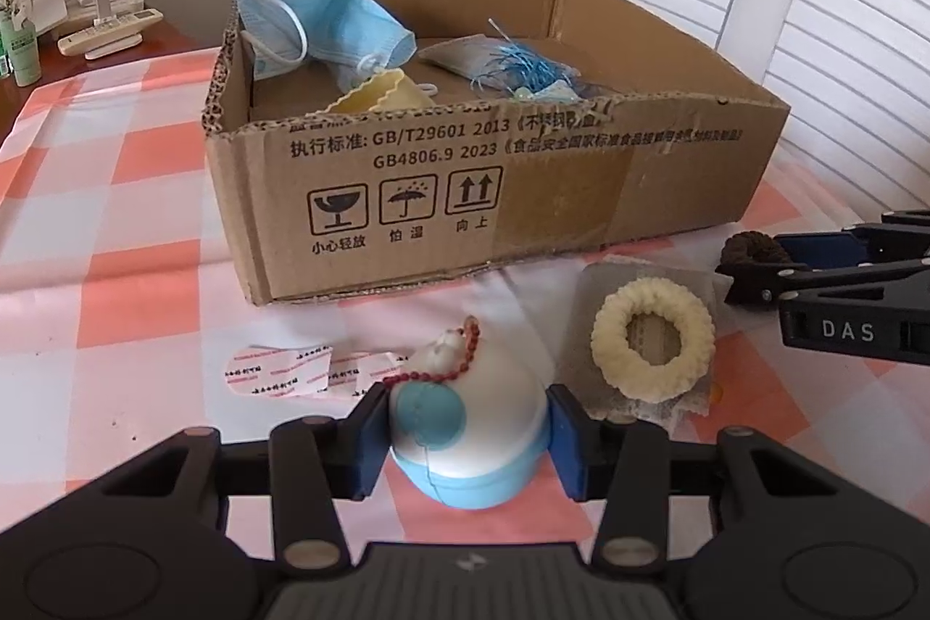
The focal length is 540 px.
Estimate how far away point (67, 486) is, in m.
0.133
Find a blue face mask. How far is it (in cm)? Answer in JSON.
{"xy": [277, 14], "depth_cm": 24.7}
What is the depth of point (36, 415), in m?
0.147
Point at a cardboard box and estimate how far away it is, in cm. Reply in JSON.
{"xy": [330, 204], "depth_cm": 17.6}
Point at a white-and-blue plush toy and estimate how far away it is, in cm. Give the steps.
Pixel: (470, 436)
Opposite edges: (403, 470), (544, 389)
Size in pixels = √((544 - 403)² + (470 - 389)²) = 163 px
Physical size ≈ 4.1 cm
Distance from the camera = focal length × physical size / size in pixels = 540 × 4.1 / 163 = 13.6 cm
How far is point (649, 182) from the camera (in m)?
0.224
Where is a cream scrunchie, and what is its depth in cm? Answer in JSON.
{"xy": [648, 295], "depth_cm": 18.5}
